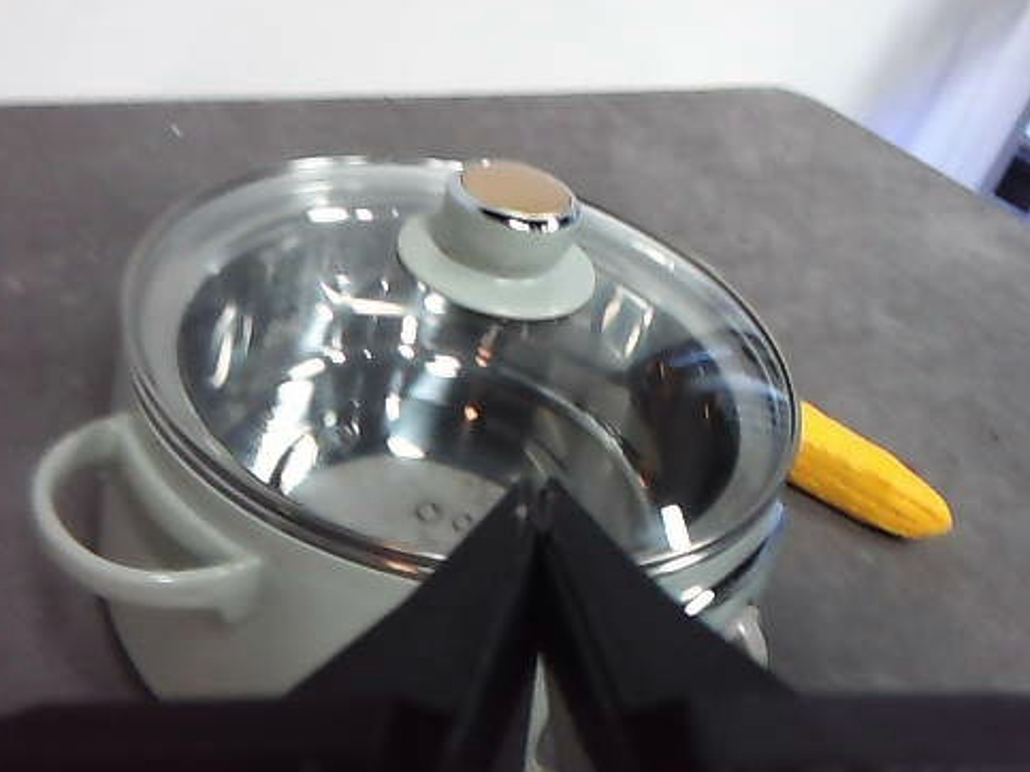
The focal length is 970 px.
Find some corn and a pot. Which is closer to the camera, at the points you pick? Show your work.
Corn: pixel (866, 476), depth ≈ 50.7 cm
Pot: pixel (246, 623), depth ≈ 27.3 cm
Compare the depths: 27.3 < 50.7
Answer: pot
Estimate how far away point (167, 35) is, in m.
0.708
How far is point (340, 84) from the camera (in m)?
0.812
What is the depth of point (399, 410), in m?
0.432
